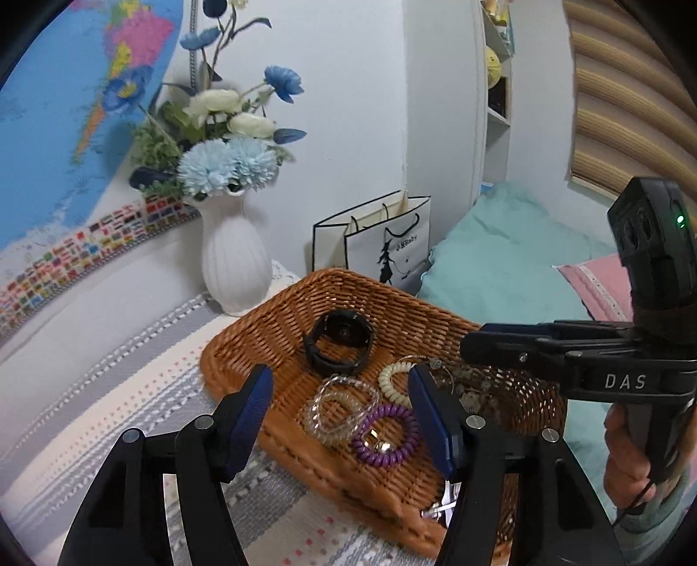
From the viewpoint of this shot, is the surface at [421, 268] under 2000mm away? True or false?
True.
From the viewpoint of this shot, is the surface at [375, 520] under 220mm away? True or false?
True.
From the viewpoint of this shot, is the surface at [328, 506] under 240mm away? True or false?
True.
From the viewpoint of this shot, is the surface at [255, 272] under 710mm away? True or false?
True.
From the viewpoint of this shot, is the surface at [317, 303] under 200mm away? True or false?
False.
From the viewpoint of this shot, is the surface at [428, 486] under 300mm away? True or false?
True.
